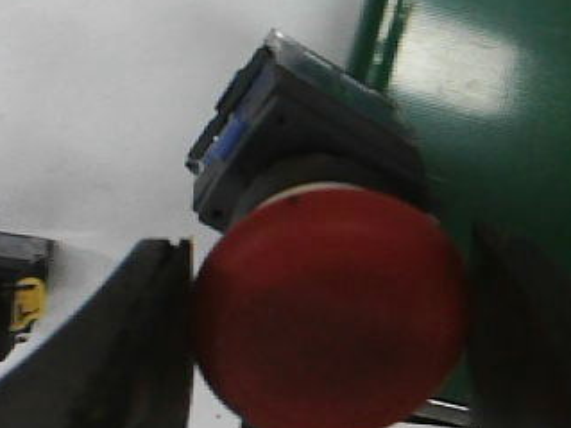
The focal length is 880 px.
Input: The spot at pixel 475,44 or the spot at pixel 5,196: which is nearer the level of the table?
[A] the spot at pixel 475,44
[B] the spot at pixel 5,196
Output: B
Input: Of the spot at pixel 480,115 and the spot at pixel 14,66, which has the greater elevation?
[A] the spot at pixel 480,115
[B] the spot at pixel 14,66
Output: A
